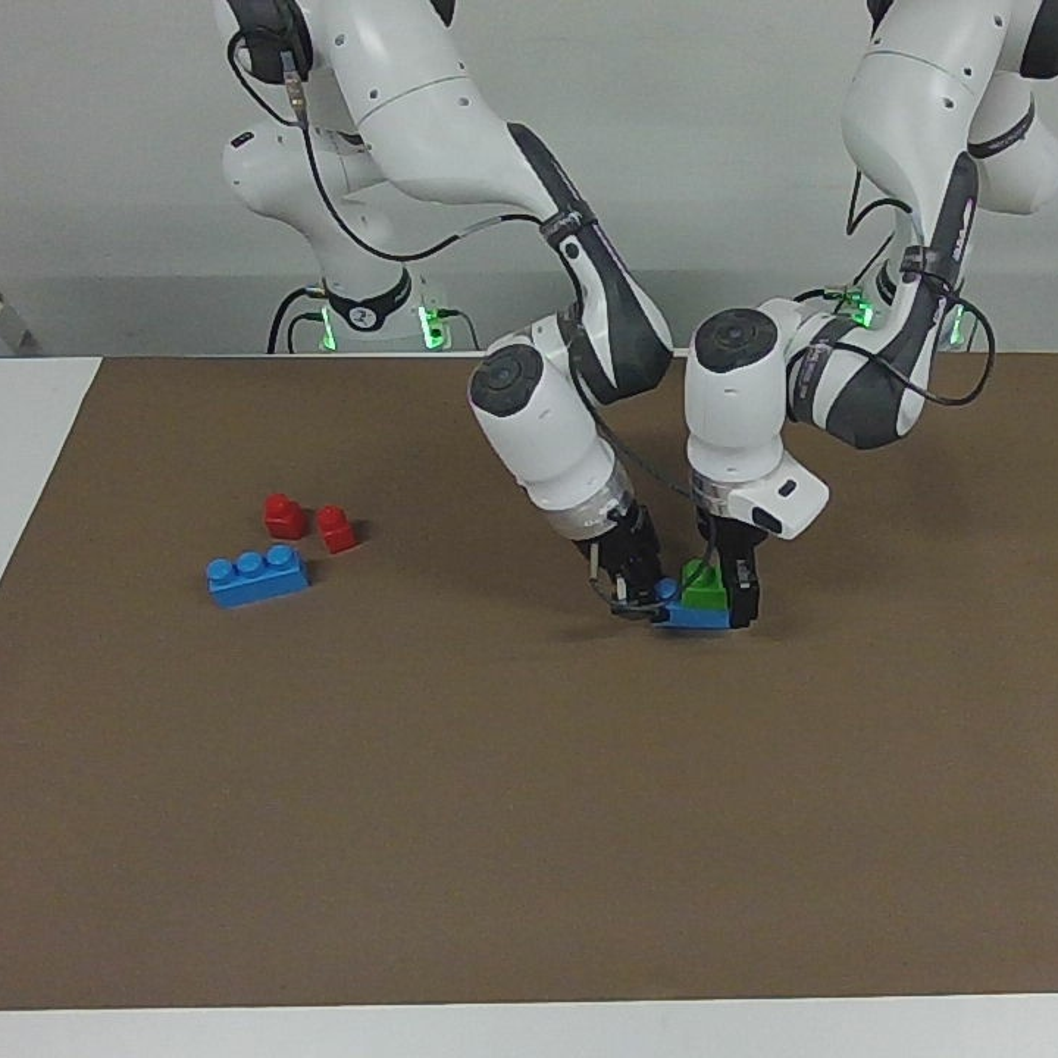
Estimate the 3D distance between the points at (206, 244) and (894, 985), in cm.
178.9
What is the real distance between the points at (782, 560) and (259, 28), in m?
0.73
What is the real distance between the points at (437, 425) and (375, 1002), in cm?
67.0
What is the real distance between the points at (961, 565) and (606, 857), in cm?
52.2
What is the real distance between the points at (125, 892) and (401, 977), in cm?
27.4
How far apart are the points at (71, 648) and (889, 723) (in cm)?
87.4
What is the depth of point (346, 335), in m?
1.33
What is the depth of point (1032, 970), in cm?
79.5
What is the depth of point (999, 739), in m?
0.93
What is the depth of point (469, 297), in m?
1.95
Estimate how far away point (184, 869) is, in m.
0.84
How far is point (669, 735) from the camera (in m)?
0.93
